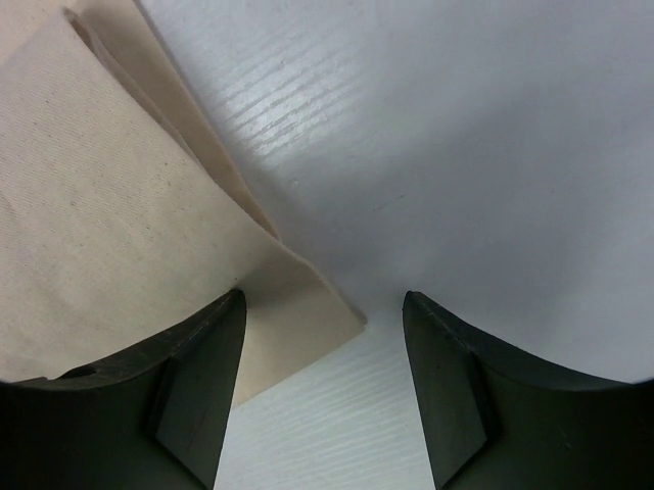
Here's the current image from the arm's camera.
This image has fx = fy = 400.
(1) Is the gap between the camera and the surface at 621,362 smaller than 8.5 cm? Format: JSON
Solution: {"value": false}
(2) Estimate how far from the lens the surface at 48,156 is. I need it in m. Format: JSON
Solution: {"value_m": 0.137}
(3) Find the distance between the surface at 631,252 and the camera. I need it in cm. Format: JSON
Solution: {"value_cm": 13.1}
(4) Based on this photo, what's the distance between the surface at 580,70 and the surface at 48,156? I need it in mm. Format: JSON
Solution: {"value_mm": 173}
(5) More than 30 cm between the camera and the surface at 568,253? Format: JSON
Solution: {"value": false}
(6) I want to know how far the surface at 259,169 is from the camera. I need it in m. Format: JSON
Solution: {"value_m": 0.137}
